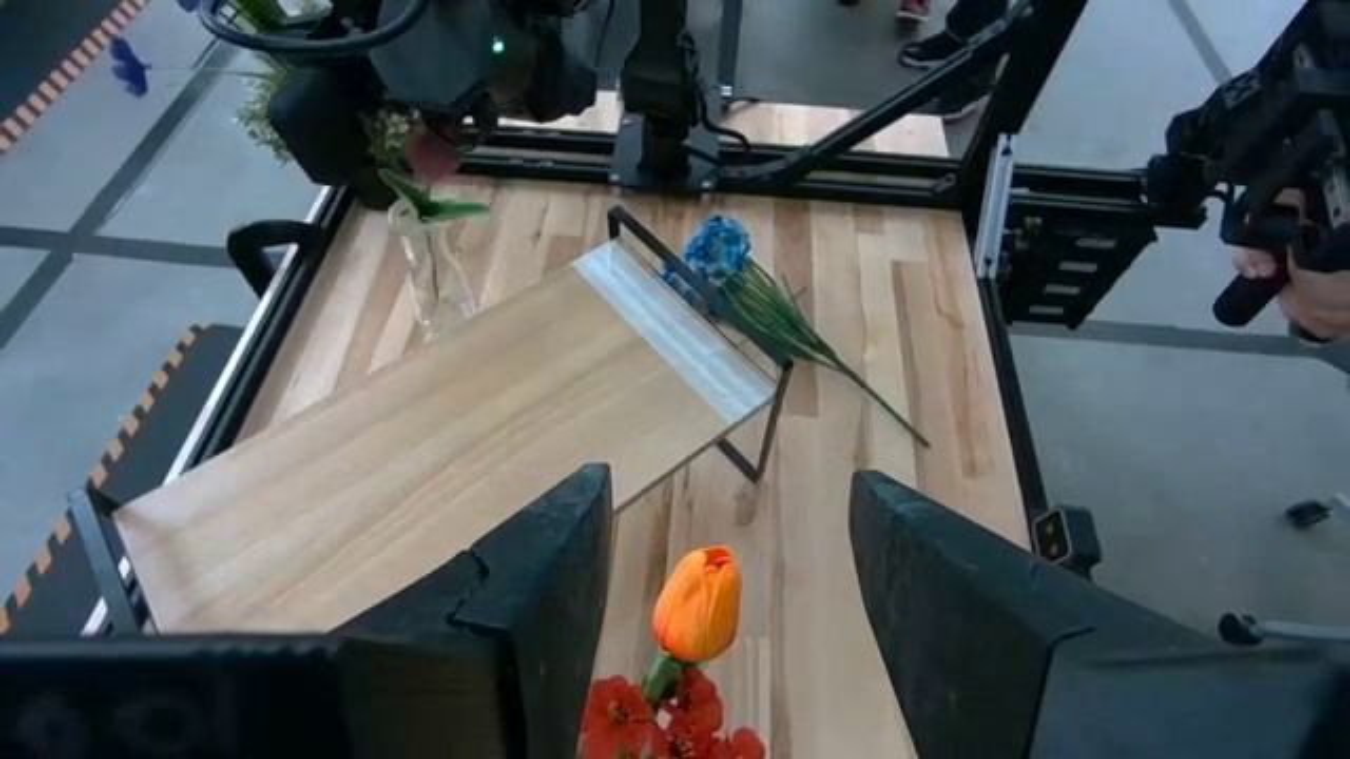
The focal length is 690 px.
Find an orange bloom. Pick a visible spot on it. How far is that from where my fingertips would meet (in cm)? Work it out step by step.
Where the fingertips would meet: pixel (742, 504), depth ≈ 11.0 cm
Orange bloom: pixel (697, 614), depth ≈ 25.7 cm
Ahead = object depth − fingertip depth = 25.7 − 11.0 = 14.7 cm
Right of the fingertips ≈ -0.3 cm
Down from the fingertips ≈ 6.8 cm
Straight-line distance = √(ahead² + right² + down²) = √(14.7² + (-0.3)² + 6.8²) = 16.2 cm
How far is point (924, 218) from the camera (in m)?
0.82
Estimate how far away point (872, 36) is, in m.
2.58
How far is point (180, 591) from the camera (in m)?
0.40
